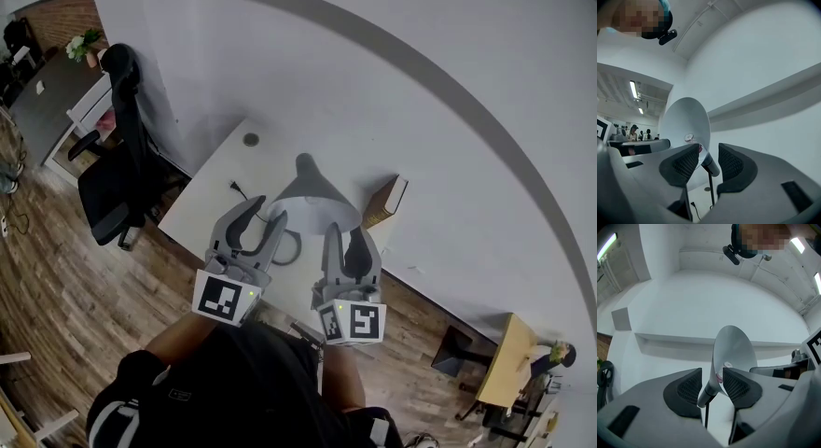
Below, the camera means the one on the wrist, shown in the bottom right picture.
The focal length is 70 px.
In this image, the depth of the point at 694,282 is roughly 79.3 centimetres.
